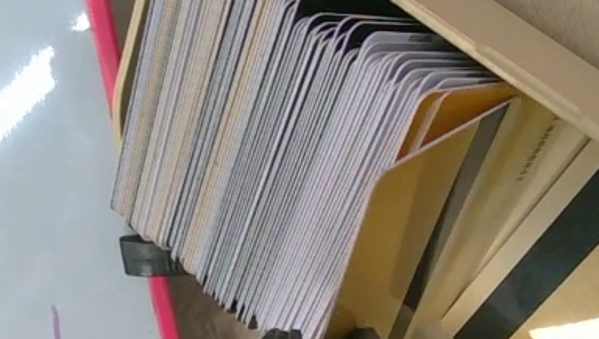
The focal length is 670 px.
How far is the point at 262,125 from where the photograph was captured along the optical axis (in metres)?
0.152

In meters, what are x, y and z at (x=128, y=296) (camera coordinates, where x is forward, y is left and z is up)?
(0.229, 0.057, -0.043)

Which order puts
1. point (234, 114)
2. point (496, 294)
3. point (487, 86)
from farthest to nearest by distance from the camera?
point (496, 294)
point (234, 114)
point (487, 86)

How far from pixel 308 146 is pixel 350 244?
0.023 metres

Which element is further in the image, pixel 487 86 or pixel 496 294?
pixel 496 294

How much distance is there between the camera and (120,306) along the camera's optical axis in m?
0.231

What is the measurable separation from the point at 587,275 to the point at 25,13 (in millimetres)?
167

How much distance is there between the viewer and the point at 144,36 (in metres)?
0.164

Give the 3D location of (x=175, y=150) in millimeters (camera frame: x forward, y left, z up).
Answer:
(171, 30, 4)

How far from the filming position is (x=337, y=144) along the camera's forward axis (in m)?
0.141

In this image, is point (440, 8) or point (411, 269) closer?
point (440, 8)

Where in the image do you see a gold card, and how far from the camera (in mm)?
[400,236], 158 mm

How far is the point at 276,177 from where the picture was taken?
15.5 cm

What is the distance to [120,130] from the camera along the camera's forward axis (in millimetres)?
184

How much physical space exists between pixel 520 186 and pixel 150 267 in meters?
0.116

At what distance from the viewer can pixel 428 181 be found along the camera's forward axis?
15.0cm

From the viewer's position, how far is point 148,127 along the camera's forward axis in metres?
0.174

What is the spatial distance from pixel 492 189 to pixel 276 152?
0.199 feet
